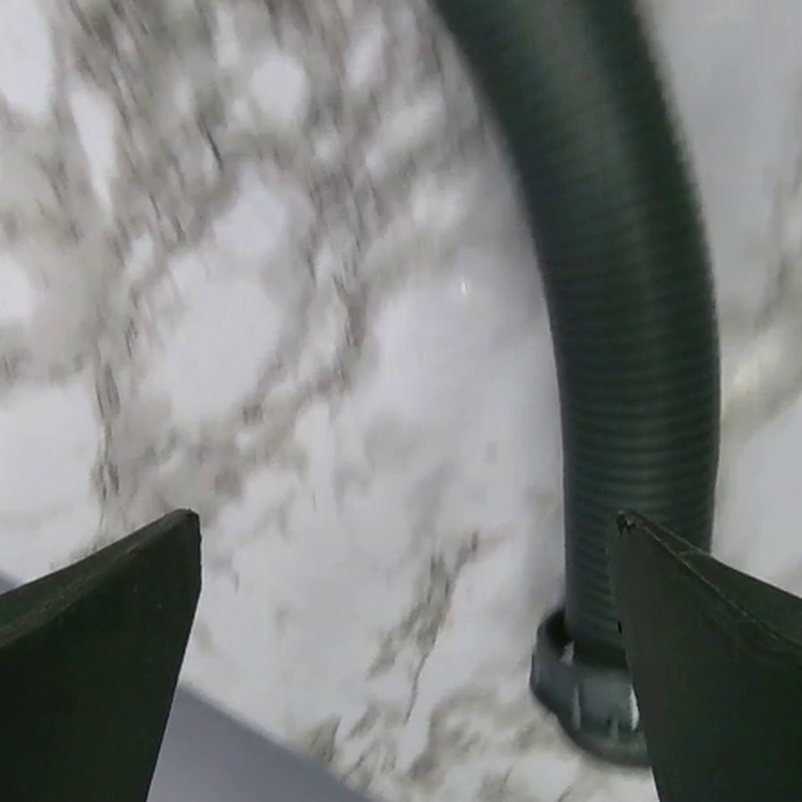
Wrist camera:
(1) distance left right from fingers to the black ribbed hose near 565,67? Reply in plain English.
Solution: The TCP must translate sideways to align with the black ribbed hose near 565,67, by 3.7 centimeters to the right.
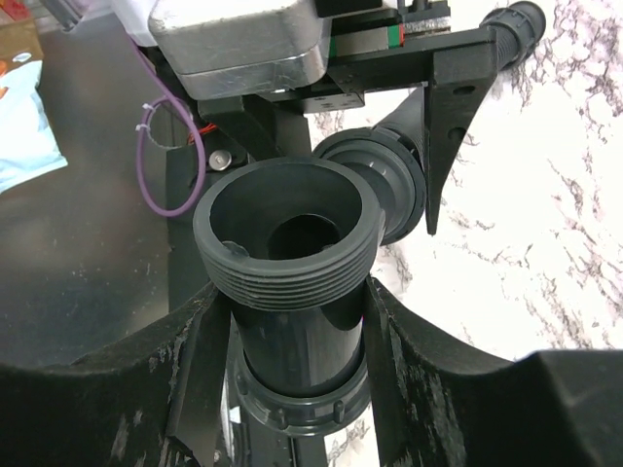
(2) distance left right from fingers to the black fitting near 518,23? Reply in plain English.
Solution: The TCP must translate sideways to align with the black fitting near 518,23, by 24.0 centimeters to the right.
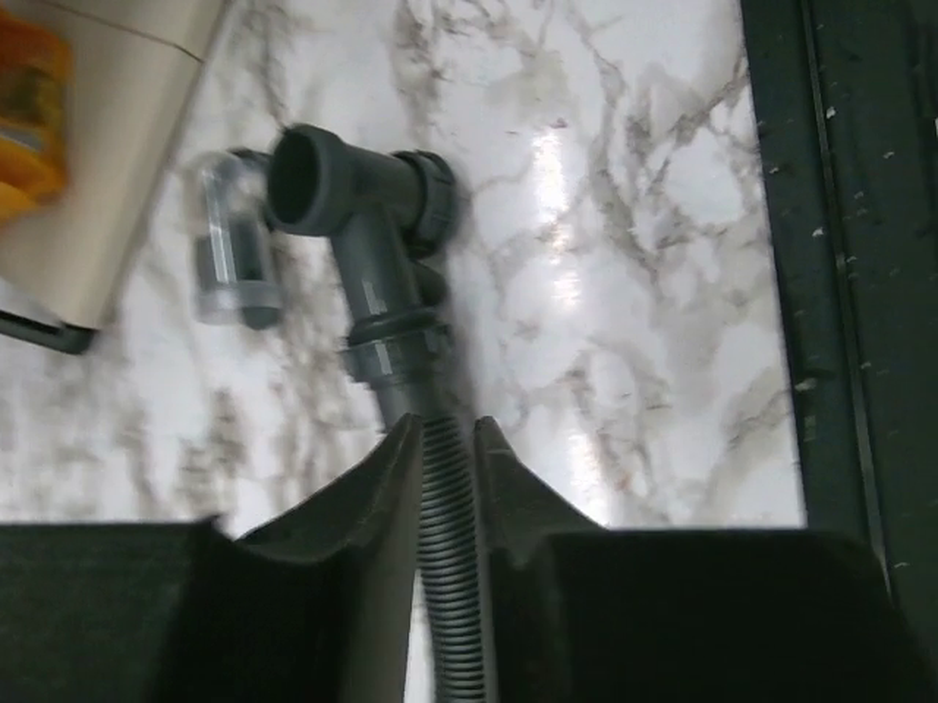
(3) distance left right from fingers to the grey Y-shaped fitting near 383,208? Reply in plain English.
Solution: The TCP must translate sideways to align with the grey Y-shaped fitting near 383,208, by 4.4 centimeters to the left.
